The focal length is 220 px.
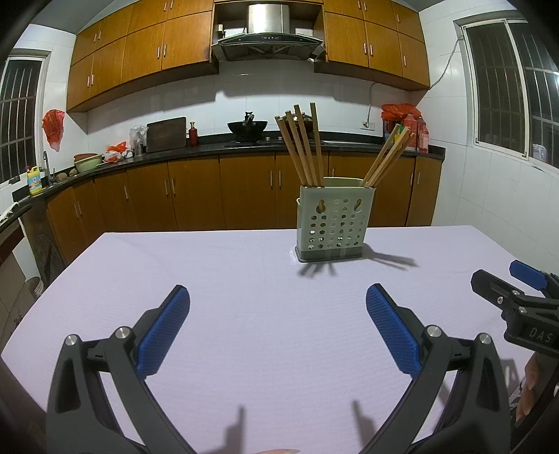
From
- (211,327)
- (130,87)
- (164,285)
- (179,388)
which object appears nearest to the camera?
(179,388)

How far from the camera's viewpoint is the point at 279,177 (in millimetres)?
1462

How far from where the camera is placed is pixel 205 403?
0.15 metres

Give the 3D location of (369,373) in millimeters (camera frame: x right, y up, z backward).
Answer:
(102, -164, -187)

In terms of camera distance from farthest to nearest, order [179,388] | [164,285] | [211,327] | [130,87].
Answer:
1. [130,87]
2. [164,285]
3. [211,327]
4. [179,388]

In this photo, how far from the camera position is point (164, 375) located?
6.98 inches

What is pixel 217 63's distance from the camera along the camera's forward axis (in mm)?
1442

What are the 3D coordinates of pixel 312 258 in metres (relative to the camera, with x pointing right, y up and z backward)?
(0.063, -0.057, -0.400)

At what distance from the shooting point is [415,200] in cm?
163.8

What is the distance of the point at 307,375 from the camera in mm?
193

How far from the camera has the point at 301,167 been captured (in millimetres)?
312

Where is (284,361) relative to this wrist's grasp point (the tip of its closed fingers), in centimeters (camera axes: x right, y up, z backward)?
(0.6, -11.8, -8.0)

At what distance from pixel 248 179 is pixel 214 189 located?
0.26 metres

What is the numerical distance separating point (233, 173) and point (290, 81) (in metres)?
1.09

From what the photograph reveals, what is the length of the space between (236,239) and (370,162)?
137.3cm

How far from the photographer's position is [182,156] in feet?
4.34

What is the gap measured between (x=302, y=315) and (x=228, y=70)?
6.849 ft

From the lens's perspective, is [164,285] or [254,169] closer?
[164,285]

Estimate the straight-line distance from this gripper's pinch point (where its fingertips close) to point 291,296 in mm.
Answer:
197

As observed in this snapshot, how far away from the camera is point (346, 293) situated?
1.036ft

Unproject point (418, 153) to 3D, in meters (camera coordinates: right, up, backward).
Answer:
(1.184, 0.639, -1.466)

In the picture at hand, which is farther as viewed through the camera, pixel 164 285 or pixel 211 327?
pixel 164 285

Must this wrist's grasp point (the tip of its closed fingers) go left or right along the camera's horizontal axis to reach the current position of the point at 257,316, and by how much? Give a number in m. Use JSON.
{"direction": "left", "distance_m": 0.029}

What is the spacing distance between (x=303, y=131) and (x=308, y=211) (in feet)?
0.43

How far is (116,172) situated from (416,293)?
188.6 centimetres

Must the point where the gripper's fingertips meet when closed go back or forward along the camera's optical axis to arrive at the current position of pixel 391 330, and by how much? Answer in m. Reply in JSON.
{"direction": "back", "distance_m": 0.053}

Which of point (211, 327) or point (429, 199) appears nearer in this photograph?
point (211, 327)
